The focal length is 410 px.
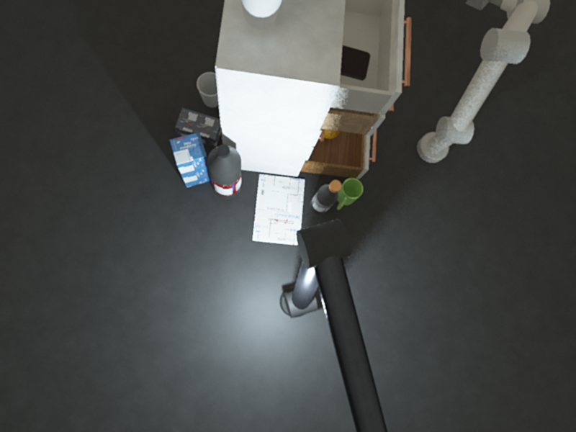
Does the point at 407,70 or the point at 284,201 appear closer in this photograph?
the point at 407,70

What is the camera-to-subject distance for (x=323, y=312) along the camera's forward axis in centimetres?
124.8

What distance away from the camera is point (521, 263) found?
135.8 centimetres

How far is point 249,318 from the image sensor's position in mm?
1218

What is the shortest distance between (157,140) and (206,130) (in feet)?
0.568

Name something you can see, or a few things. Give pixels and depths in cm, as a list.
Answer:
- bottle [325, 197]: 115.3 cm
- mug [351, 190]: 133.6 cm
- box [191, 159]: 107.3 cm
- cup [208, 88]: 132.9 cm

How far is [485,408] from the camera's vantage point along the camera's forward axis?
124.6 centimetres

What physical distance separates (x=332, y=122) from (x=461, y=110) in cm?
45.3

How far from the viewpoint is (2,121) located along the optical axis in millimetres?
1251

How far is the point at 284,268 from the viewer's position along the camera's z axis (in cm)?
126.1

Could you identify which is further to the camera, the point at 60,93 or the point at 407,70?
the point at 60,93

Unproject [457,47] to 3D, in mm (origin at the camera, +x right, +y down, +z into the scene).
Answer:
(624, -622, 1505)

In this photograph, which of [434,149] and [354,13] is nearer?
[354,13]

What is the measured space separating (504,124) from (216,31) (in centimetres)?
106.6

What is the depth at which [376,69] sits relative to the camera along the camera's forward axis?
0.918m

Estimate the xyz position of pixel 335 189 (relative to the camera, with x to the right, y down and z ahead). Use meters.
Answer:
(0.126, -0.070, 1.089)

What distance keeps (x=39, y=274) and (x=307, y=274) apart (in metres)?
0.842

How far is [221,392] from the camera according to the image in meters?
1.167
